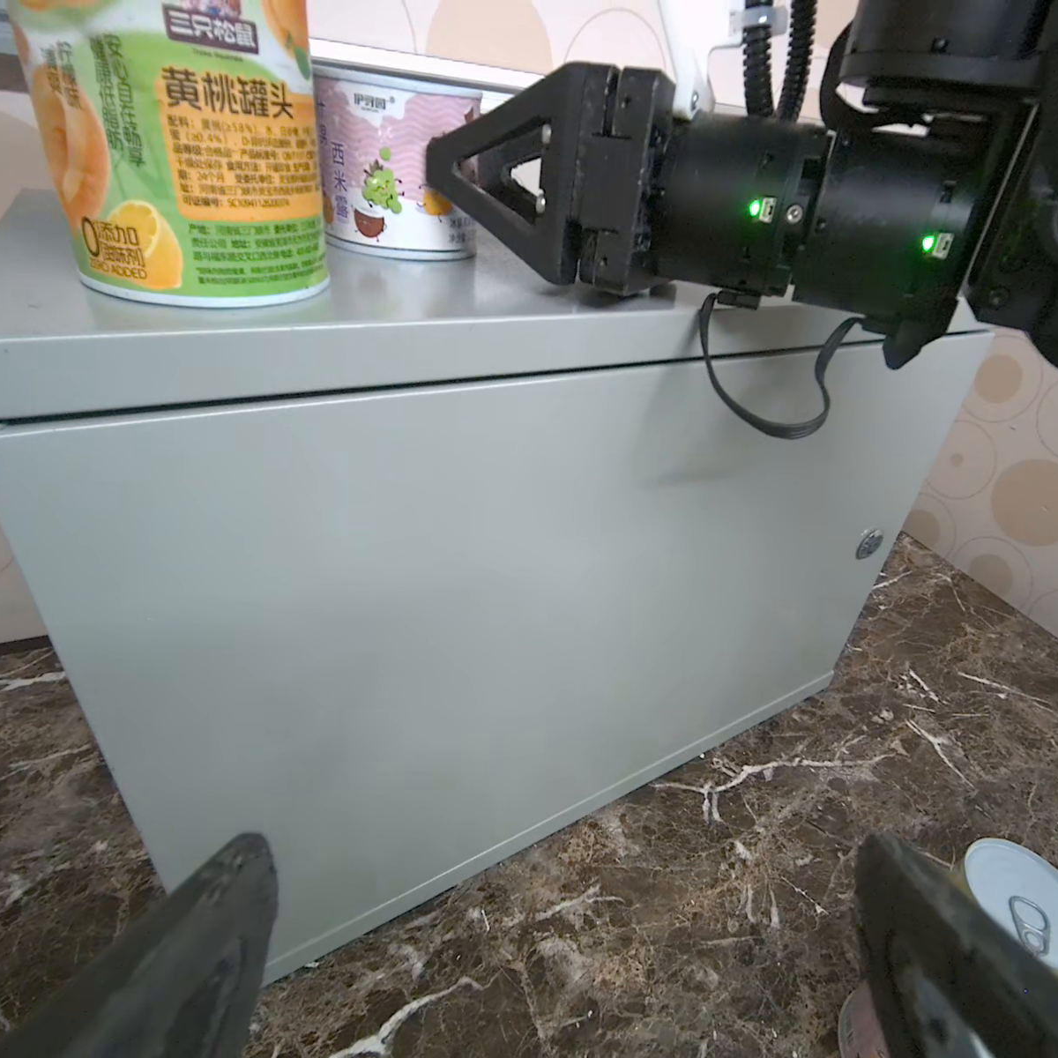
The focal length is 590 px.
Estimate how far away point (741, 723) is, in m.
0.51
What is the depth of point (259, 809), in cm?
26.8
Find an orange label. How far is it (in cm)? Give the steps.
Location: (235, 126)
Endpoints: (165, 148), (315, 136)
Size in pixels = √((315 − 165)² + (148 − 136)²) = 150 px
Real size ≈ 4.2 cm
Distance from the camera = focal length × real size / size in pixels = 590 × 4.2 / 150 = 16.5 cm
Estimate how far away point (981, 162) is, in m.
0.19
